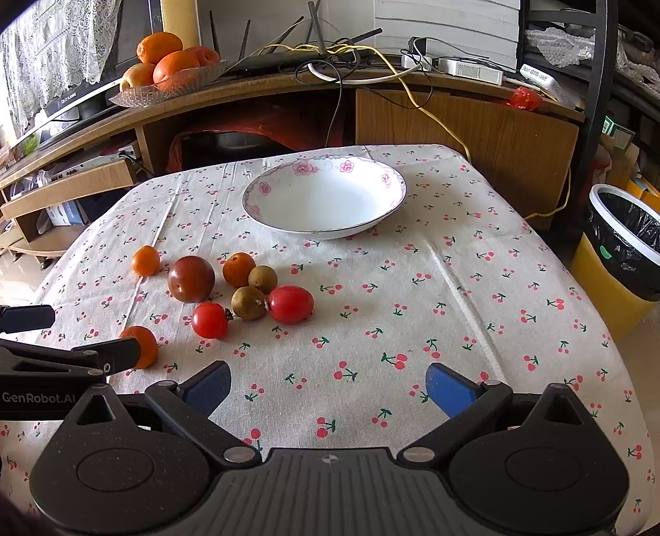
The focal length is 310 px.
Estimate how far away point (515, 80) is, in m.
0.433
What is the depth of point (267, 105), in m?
0.531
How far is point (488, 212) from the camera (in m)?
0.328
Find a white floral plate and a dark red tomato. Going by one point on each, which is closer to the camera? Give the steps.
White floral plate: at (331, 196), depth ≈ 36.1 cm
Dark red tomato: at (289, 302), depth ≈ 22.6 cm
Comparison: 22.6 < 36.1
Answer: dark red tomato
